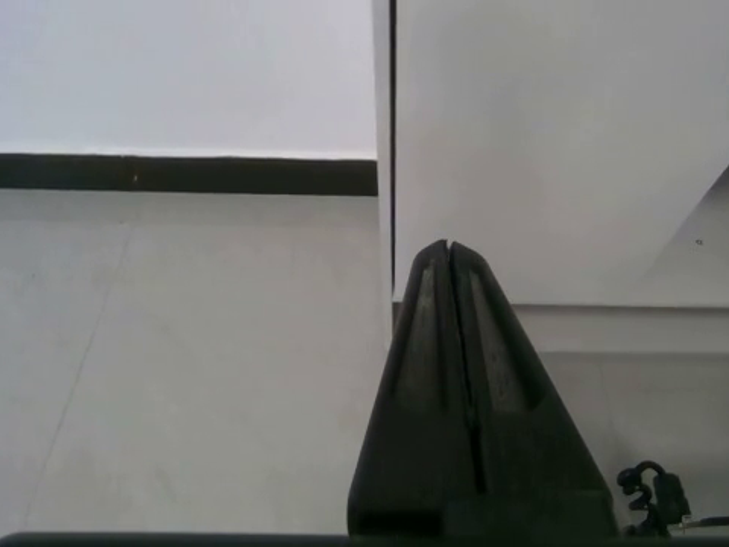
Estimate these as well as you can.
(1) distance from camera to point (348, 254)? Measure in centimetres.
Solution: 76.4 centimetres
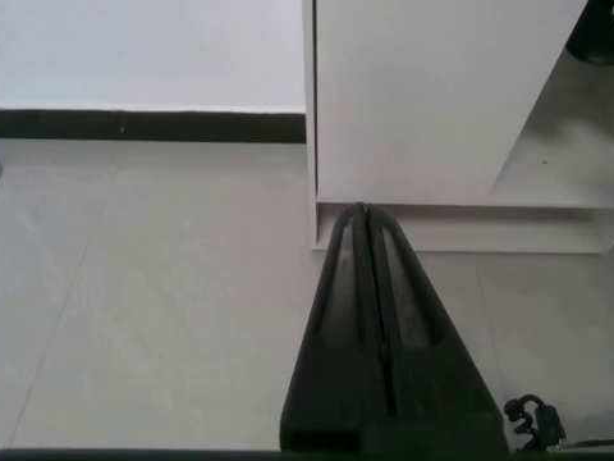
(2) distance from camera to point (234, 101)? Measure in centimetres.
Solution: 84.1 centimetres
